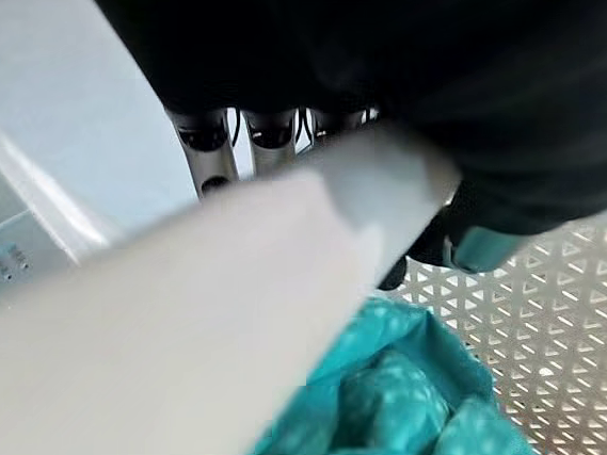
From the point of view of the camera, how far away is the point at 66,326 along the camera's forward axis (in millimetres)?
48

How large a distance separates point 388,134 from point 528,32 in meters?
0.032

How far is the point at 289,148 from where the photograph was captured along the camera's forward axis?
13.8 cm

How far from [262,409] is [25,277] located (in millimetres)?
295

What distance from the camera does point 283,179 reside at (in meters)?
0.067

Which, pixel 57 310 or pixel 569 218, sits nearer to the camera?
pixel 57 310

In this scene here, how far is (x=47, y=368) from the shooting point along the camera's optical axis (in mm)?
46

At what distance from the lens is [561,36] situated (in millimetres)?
45

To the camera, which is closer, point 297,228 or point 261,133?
point 297,228

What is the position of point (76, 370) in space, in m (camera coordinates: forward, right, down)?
(0.047, -0.032, 0.020)

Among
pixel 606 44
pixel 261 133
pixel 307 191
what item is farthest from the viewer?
pixel 261 133

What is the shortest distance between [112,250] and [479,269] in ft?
0.336

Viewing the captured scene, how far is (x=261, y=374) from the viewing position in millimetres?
58

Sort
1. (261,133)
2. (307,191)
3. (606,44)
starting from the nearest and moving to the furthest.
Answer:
(606,44), (307,191), (261,133)

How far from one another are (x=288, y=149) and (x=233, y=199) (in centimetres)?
7.9

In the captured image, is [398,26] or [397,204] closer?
[398,26]

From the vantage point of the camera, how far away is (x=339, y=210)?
0.228 feet

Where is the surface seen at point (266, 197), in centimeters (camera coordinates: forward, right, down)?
(6.5, -0.7, -0.6)

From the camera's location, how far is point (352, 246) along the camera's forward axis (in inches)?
2.81

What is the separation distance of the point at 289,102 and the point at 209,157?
5.3cm

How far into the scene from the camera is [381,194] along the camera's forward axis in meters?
0.073

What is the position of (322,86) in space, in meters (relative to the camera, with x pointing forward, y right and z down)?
(0.071, 0.004, -0.029)

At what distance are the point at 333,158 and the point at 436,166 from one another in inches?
1.04
